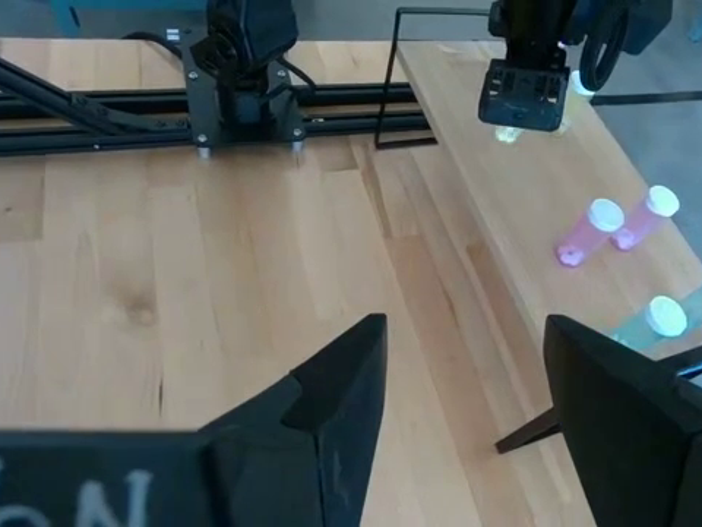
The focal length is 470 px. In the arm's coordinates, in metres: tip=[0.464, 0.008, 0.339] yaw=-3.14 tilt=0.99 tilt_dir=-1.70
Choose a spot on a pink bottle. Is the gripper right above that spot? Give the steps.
Pink bottle: pixel (603, 218)
Spot straight below the gripper: (348, 522)
Offset right in the picture ≈ 0.155 m
Offset up in the picture ≈ 0.181 m
Picture right, in the arm's axes = (cos(yaw), sin(yaw)) = (cos(-3.14), sin(-3.14)) = (-1.000, -0.002)
Picture up, in the arm's axes = (-sin(yaw), cos(yaw)) = (0.002, -1.000)
Move = offset right × picture right + offset up × picture up = 0.155 × (-1.000, -0.002) + 0.181 × (0.002, -1.000) = (-0.155, -0.181) m
New position = tip + move = (0.464, 0.008) + (-0.155, -0.181) = (0.309, -0.173) m
Distance to move = √((-0.155)² + (-0.181)²) = 0.238 m
Lined up (within 0.02 m)? 0.238 ≥ 0.02, so no
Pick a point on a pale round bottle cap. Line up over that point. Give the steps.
Pale round bottle cap: pixel (664, 315)
Spot straight below the gripper: (348, 522)
Offset right in the picture ≈ 0.186 m
Offset up in the picture ≈ 0.106 m
Picture right, in the arm's axes = (cos(yaw), sin(yaw)) = (cos(-3.14), sin(-3.14)) = (-1.000, -0.002)
Picture up, in the arm's axes = (-sin(yaw), cos(yaw)) = (0.002, -1.000)
Move = offset right × picture right + offset up × picture up = 0.186 × (-1.000, -0.002) + 0.106 × (0.002, -1.000) = (-0.186, -0.106) m
New position = tip + move = (0.464, 0.008) + (-0.186, -0.106) = (0.278, -0.098) m
Distance to move = √((-0.186)² + (-0.106)²) = 0.214 m
Lined up before moving (within 0.02 m)? 0.214 ≥ 0.02, so no
